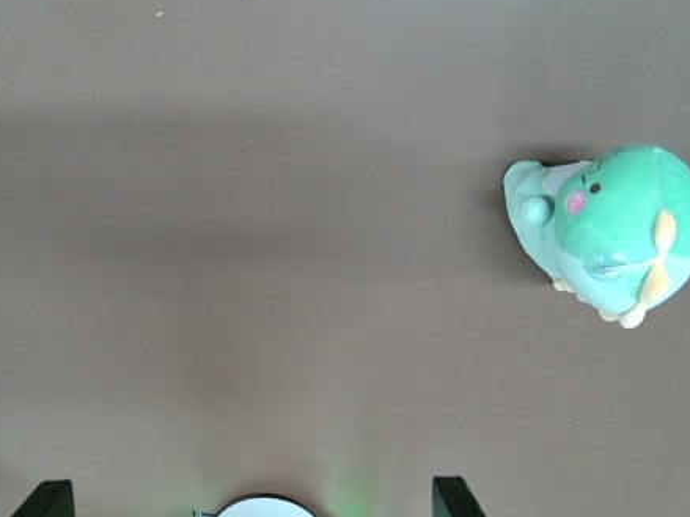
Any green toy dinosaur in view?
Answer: Yes
